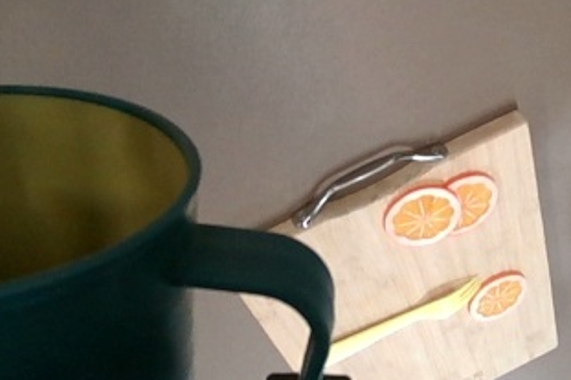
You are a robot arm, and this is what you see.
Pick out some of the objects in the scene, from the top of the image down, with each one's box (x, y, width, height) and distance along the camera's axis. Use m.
orange slice: [446, 171, 52, 64]; 0.525 m
orange slice: [384, 184, 77, 62]; 0.516 m
orange slice: [468, 270, 59, 49]; 0.626 m
wooden utensil: [327, 277, 154, 88]; 0.604 m

